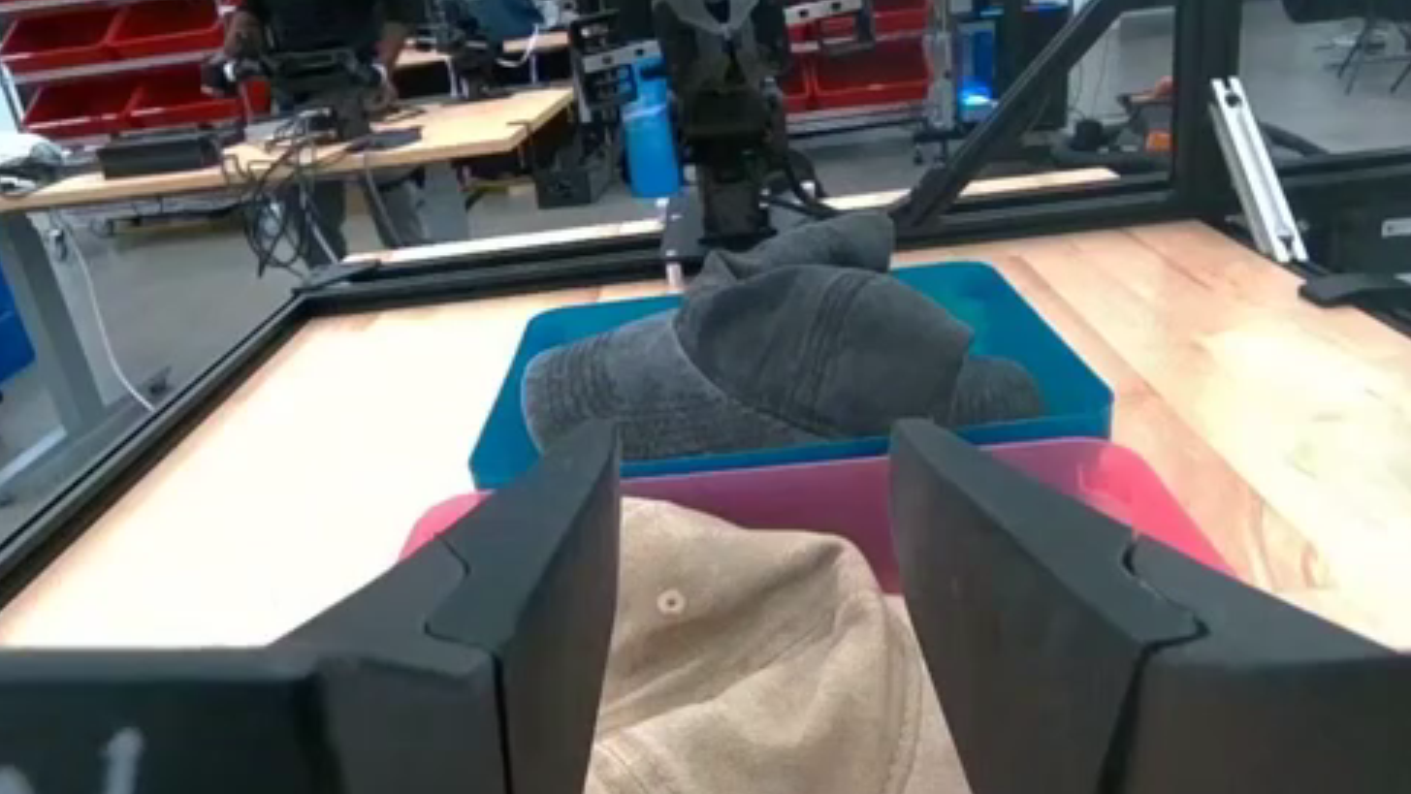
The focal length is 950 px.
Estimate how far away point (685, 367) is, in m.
0.41
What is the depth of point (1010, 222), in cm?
79.8
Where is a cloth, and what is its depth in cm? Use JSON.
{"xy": [804, 353], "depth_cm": 38.6}
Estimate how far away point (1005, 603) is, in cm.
7.7
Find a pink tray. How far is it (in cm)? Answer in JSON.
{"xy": [824, 498], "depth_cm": 35.0}
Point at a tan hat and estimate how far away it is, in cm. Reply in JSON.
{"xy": [772, 719], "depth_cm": 23.8}
